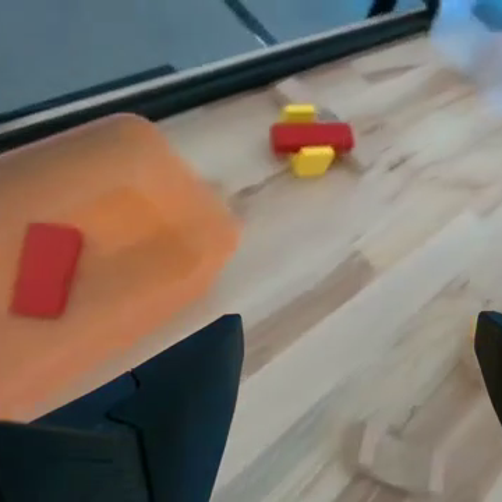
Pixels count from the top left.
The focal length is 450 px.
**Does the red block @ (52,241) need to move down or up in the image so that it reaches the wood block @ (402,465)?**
down

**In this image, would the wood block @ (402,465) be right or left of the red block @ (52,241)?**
right

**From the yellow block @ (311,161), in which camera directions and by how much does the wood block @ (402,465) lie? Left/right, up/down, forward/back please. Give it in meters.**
right 0.066 m; down 0.235 m; back 0.085 m

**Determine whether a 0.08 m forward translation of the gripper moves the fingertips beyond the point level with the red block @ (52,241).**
no

